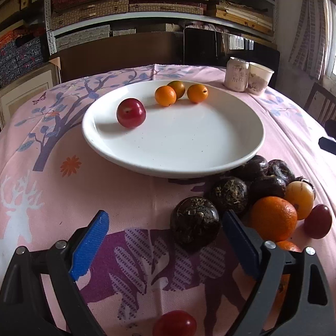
[request] please estimate depth for the round white ceramic plate located at (180, 158)
Answer in mm.
[reply] Around 178 mm.
[request] What depth does the camera see point (90, 252) at? Answer in mm.
[reply] Around 76 mm.
[request] distance camera point (198, 183)
Answer in mm.
[reply] Around 165 mm.
